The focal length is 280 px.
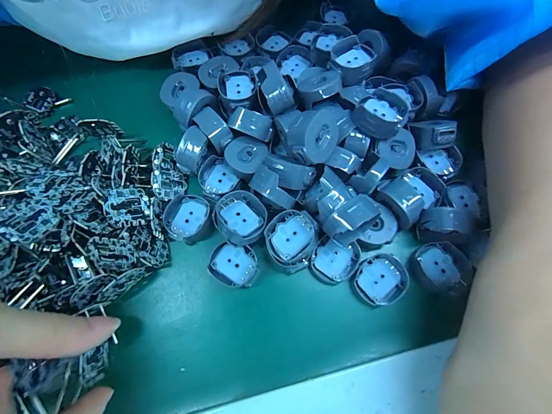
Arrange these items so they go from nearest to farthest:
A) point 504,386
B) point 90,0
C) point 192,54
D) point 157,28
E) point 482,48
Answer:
point 504,386
point 482,48
point 90,0
point 157,28
point 192,54

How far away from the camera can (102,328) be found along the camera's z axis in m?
0.13

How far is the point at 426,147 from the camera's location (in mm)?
174

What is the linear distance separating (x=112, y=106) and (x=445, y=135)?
226 mm

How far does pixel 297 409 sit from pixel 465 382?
0.08 metres

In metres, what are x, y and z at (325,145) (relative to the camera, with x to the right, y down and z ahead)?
(0.027, -0.034, 0.152)

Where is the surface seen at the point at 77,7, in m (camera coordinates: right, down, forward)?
(-0.116, -0.116, 0.161)

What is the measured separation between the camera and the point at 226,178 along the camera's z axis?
17.3cm

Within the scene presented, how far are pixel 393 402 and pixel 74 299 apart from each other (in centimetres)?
16.9

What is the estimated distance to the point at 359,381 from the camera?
0.14 meters

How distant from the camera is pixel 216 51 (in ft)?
0.68

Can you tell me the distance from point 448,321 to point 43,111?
0.957ft

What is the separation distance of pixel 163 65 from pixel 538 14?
215 mm

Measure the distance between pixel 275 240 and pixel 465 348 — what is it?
3.79 inches

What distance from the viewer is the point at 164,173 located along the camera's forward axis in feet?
0.55

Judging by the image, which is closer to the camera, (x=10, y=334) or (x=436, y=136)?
(x=10, y=334)

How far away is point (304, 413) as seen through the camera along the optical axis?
14.0cm

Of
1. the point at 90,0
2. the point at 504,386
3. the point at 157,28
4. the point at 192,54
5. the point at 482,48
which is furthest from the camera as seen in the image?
the point at 192,54

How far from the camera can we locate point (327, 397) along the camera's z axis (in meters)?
0.14

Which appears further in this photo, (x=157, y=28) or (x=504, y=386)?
(x=157, y=28)

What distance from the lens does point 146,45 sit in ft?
0.61

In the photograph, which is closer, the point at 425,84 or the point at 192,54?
the point at 425,84

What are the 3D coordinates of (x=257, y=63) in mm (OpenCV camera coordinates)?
(-13, -104, 200)
